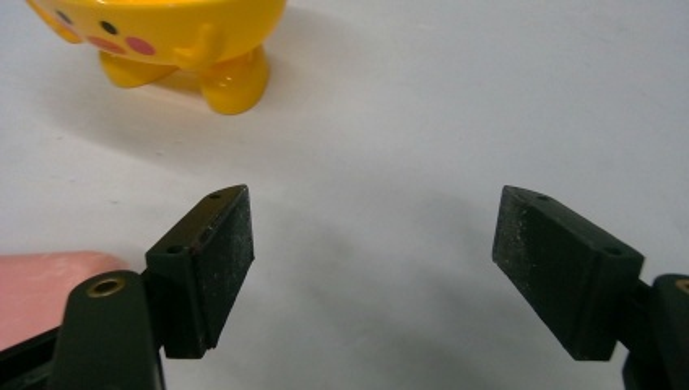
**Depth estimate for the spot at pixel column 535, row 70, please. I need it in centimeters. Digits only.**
16.7

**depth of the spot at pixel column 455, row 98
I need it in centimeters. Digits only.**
16.1

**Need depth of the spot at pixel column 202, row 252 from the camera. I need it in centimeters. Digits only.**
6.6

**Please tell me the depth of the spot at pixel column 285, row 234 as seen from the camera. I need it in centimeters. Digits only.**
13.1

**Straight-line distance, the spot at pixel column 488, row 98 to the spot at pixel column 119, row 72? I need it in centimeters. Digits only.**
17.7

